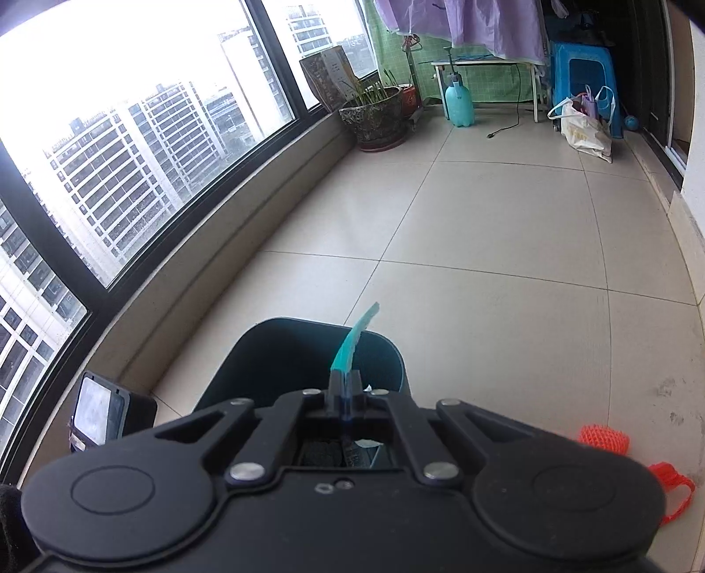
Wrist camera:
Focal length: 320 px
Input: What's the z-distance of the spot at 250,320 from the camera?
A: 85.6cm B: 39.0cm
Output: A: 85.6cm
Input: What's the z-distance of the spot at 603,175 from the camera?
A: 44.3cm B: 143.4cm C: 79.7cm
Output: C: 79.7cm
Input: What's the z-distance of the spot at 210,177 from the camera?
A: 215.2cm B: 98.6cm
Output: B: 98.6cm
Input: What's the z-distance of the spot at 150,111 from the camera?
A: 9.4cm B: 18.7cm C: 37.2cm D: 74.0cm
Output: D: 74.0cm
Input: What's the z-distance of the spot at 198,316 from the camera?
A: 139.2cm B: 94.6cm
Output: B: 94.6cm
Input: What's the z-distance of the spot at 272,255 from the camera?
A: 73.3cm B: 103.1cm
Output: B: 103.1cm
Input: Estimate depth: the spot at 320,32.
A: 62.4cm B: 529.7cm C: 259.7cm D: 127.3cm
Output: D: 127.3cm
